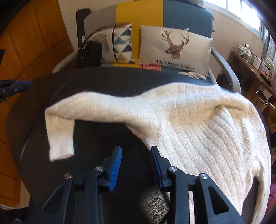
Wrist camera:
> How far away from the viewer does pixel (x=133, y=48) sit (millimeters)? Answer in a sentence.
Its depth is about 606 mm.
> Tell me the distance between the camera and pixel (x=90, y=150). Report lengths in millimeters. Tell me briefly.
Approximately 207 mm.
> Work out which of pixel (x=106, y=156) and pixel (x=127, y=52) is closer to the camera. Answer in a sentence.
The nearer one is pixel (x=106, y=156).
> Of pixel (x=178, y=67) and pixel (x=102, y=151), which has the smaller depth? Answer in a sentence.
That would be pixel (x=102, y=151).
